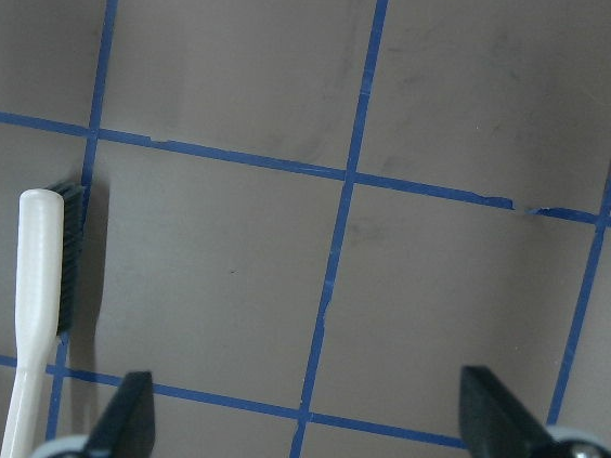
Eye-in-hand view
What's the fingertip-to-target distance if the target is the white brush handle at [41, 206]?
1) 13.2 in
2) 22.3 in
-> 1
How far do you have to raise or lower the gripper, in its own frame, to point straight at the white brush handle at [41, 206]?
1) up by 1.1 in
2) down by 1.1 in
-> 1
